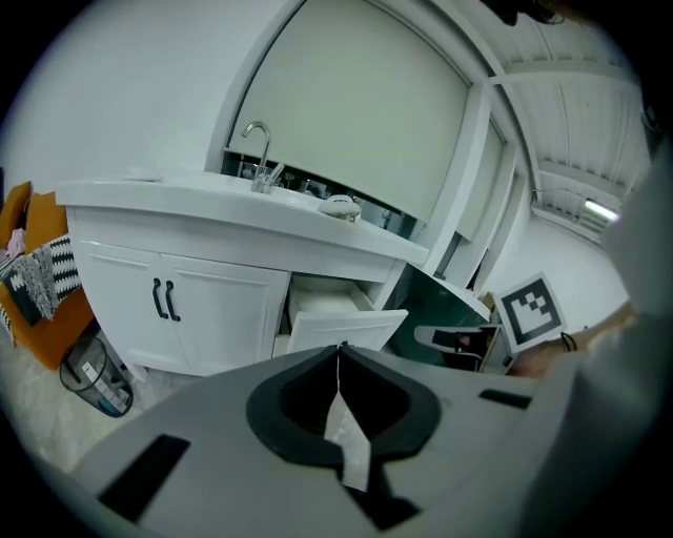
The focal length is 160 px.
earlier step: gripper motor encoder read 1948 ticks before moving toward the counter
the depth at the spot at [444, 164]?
It's roughly 1.076 m from the lens.
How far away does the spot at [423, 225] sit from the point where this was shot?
Maybe 1.365 m.
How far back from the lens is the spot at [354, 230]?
0.323 m from the camera.
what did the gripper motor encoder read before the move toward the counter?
it read 1948 ticks.
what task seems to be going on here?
opening or closing a drawer
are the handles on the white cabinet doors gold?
no, the handles on the cabinet doors are black.
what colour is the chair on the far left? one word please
orange
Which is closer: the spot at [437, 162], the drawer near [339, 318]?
The drawer near [339, 318], it seems.
